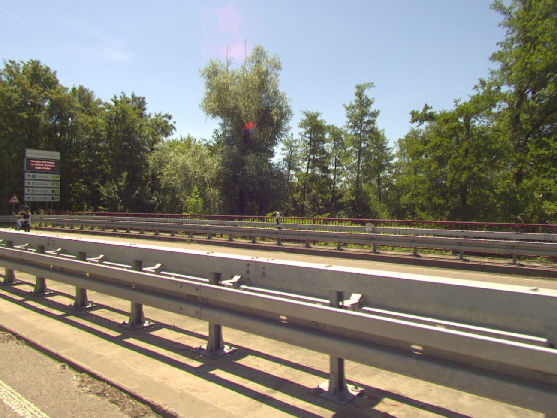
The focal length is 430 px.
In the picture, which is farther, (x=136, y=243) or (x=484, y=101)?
(x=484, y=101)

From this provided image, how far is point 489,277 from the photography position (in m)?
10.9

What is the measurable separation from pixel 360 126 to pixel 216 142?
14.7 meters

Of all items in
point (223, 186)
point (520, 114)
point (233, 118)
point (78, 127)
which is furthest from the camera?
point (78, 127)

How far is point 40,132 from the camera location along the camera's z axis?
38.1 m

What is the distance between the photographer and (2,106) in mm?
37970

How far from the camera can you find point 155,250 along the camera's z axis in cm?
1646

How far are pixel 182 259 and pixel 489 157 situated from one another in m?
17.6

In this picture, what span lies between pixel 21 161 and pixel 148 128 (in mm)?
11250

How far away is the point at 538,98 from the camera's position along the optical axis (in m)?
26.0

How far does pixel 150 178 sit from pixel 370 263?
99.6 ft

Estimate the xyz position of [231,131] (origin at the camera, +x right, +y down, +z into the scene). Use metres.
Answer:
(-4.28, -6.87, 38.74)

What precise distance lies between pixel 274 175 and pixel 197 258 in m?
19.5

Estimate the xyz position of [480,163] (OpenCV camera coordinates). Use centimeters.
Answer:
(1097, -239, 2370)

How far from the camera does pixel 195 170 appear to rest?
31253 mm

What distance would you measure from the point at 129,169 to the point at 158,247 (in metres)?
19.6

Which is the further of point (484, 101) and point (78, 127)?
point (78, 127)

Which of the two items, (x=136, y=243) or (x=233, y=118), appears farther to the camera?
(x=233, y=118)

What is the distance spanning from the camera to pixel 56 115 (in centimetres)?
3903

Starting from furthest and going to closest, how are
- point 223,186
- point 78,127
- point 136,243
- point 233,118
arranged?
1. point 78,127
2. point 233,118
3. point 223,186
4. point 136,243

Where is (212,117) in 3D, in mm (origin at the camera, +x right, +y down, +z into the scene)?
(-5769, -7690, 36680)

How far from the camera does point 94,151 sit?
41.3 meters

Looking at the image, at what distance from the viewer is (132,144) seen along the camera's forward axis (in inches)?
1423
